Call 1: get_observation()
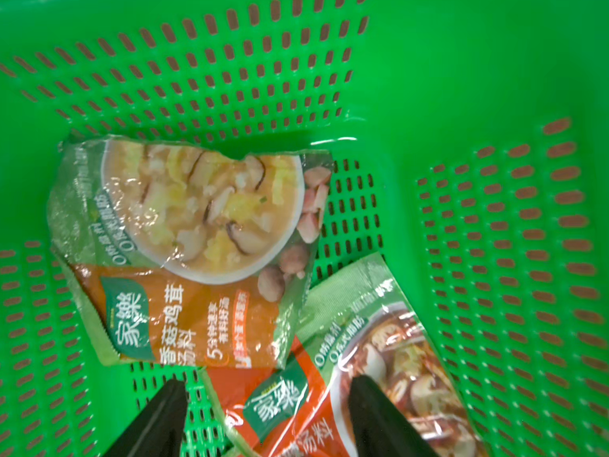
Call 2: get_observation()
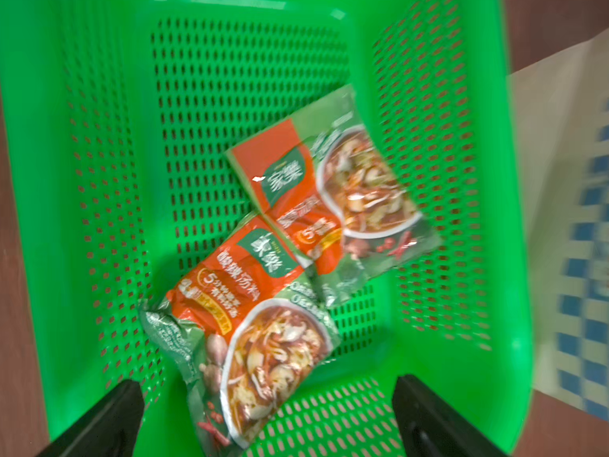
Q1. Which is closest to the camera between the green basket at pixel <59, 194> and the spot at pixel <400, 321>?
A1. the green basket at pixel <59, 194>

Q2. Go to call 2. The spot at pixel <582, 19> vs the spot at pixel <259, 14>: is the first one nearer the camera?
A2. no

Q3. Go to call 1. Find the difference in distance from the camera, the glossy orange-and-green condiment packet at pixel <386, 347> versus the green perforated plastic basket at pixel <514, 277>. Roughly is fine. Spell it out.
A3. two inches

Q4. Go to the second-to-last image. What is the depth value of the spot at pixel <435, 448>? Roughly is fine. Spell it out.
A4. six inches

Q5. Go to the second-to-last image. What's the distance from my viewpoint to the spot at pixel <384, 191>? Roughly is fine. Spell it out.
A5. seven inches

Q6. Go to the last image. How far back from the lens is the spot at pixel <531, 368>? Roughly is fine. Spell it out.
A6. eight inches

